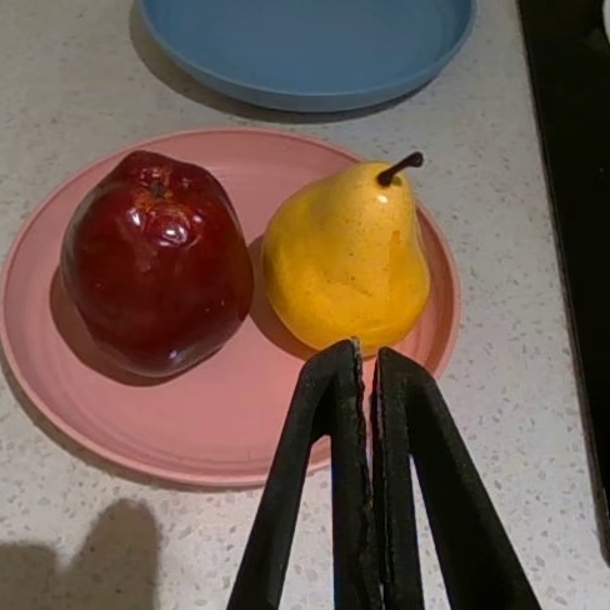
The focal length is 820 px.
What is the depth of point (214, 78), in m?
0.419
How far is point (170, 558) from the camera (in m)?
0.307
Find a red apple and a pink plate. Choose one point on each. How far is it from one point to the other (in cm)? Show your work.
Red apple: pixel (155, 266), depth ≈ 28.6 cm
Pink plate: pixel (189, 429), depth ≈ 33.4 cm
Difference in the image plane ≈ 5.9 cm
Depth difference = 33.4 - 28.6 = 4.8 cm
Straight-line distance = √(difference in the image plane² + depth difference²) = √(5.9² + 4.8²) = 7.6 cm
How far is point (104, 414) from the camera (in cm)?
33.2
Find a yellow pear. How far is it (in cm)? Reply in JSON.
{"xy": [344, 254], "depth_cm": 32.1}
